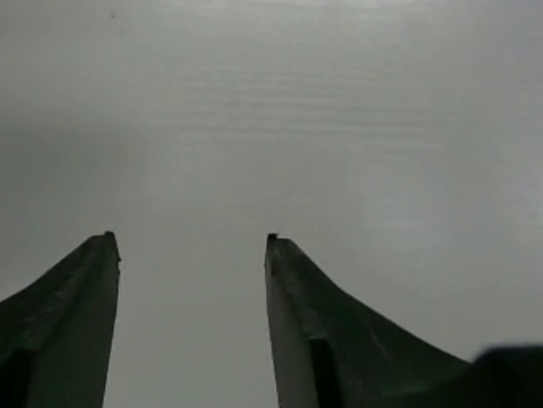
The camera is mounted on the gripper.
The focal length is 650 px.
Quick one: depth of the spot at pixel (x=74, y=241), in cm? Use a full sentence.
From the viewpoint of this photo, the spot at pixel (x=74, y=241) is 22 centimeters away.
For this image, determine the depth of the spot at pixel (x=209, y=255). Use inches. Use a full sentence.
The spot at pixel (x=209, y=255) appears at a camera distance of 9 inches.
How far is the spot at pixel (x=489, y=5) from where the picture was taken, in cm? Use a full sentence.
Looking through the camera, the spot at pixel (x=489, y=5) is about 24 centimeters away.
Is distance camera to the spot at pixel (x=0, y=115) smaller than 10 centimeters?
no
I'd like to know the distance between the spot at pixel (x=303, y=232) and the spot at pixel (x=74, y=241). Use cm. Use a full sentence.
The vector from the spot at pixel (x=303, y=232) to the spot at pixel (x=74, y=241) has a length of 8 centimeters.
